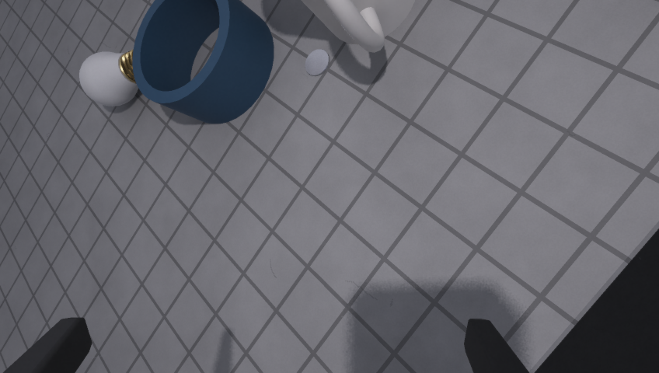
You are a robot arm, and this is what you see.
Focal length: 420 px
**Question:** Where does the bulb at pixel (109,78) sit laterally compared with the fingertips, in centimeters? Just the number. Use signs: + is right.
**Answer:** -16.3

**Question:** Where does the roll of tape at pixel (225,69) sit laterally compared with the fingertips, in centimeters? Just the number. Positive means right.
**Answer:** -5.2

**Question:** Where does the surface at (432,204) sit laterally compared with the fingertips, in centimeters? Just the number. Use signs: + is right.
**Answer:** 7.2

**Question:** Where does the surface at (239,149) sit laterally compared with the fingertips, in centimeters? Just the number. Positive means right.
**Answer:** -5.1

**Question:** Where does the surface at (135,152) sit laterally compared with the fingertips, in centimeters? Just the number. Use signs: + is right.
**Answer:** -15.3

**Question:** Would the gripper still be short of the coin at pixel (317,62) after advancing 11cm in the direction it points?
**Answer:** yes

